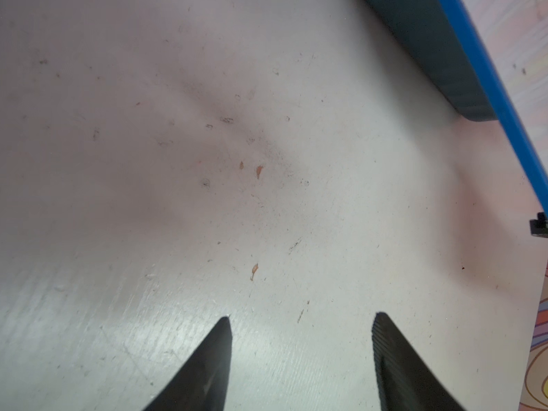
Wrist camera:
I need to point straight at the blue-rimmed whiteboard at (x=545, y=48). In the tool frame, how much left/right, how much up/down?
14.4 cm to the right; 10.2 cm up
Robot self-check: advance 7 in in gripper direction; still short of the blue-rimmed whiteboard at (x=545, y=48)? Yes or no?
No
